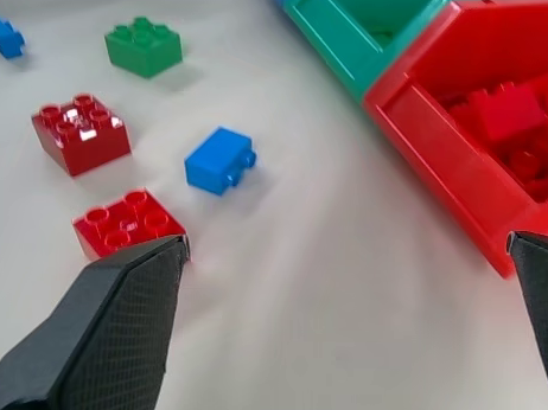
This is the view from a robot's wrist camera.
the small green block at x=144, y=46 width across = 46 mm
